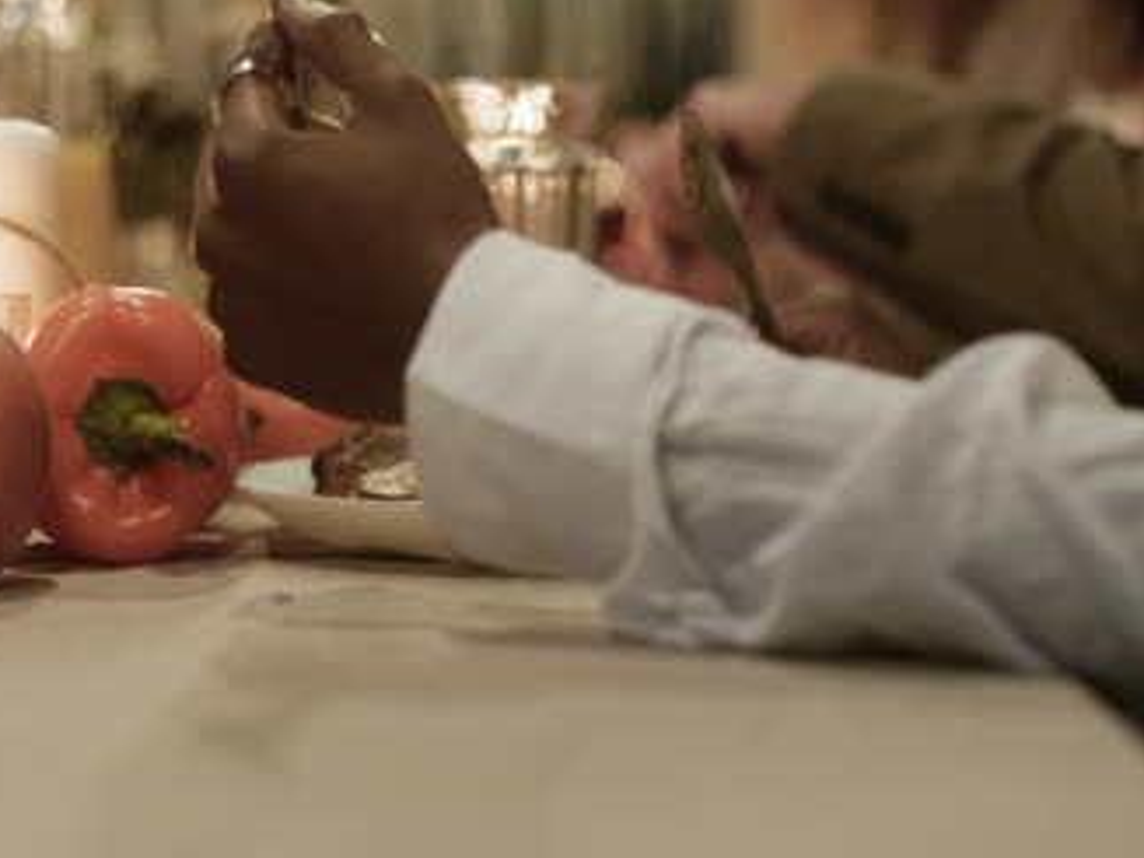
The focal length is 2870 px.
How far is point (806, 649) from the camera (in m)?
0.805
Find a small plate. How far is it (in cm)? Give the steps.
Position in the image: (341, 513)
Opposite edges: (243, 481), (456, 558)
Apparent span = sqrt((456 - 243)^2 + (558 - 481)^2) = 226 px
Actual span ≈ 7.7 cm
Depth = focal length * actual span / apparent span = 2870 * 7.7 / 226 = 97.8 cm
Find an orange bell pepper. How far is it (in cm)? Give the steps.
Position in the image: (134, 421)
Opposite edges: (127, 292), (141, 562)
Apparent span = sqrt((141 - 127)^2 + (562 - 292)^2) = 270 px
Actual span ≈ 9.3 cm
Depth = focal length * actual span / apparent span = 2870 * 9.3 / 270 = 98.9 cm
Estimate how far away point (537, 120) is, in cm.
117.4
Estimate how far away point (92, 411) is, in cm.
99.0
